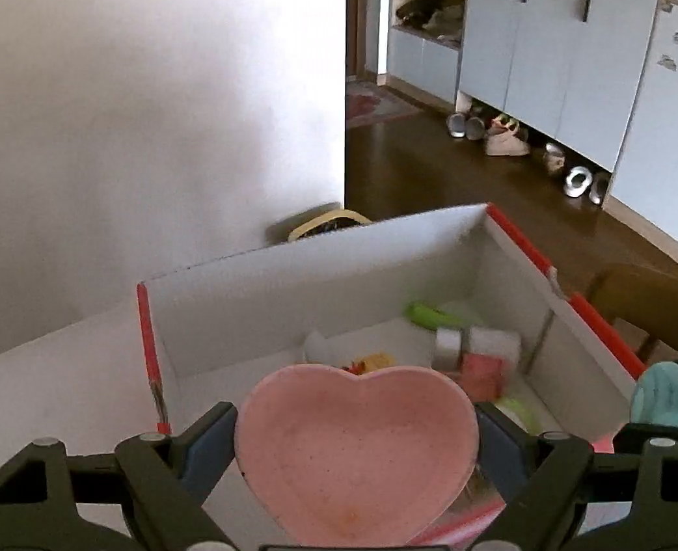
### What depth does the camera see the point at (272, 439) at?
6 inches.

### What depth does the camera see the point at (8, 478) at?
3 inches.

### What depth does the camera see the point at (436, 53) at?
96 inches.

### What depth does the camera see the point at (435, 84) at?
101 inches.

### What depth does the camera see the point at (425, 23) at?
99 inches.

### What depth does the camera see the point at (636, 324) at?
19 inches.

